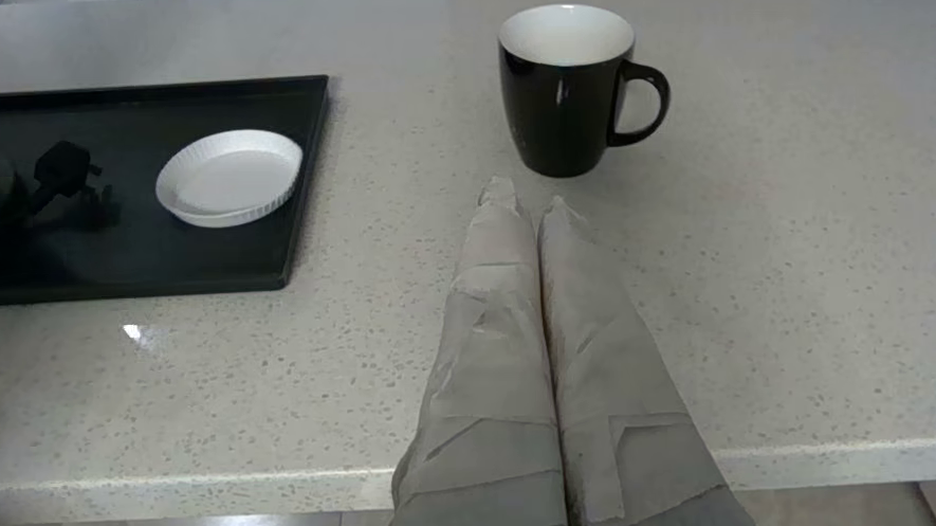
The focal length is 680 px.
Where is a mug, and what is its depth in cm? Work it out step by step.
Pixel: (573, 95)
Edges: (528, 9), (610, 147)
Size in pixels = sqrt((610 - 528)^2 + (147 - 9)^2) = 161 px
Real size ≈ 11.0 cm
Depth = focal length * real size / size in pixels = 680 * 11.0 / 161 = 46.5 cm
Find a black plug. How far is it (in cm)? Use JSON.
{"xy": [66, 168], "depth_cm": 46.1}
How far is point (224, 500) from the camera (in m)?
0.336
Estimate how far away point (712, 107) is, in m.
0.536
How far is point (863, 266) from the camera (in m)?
0.415
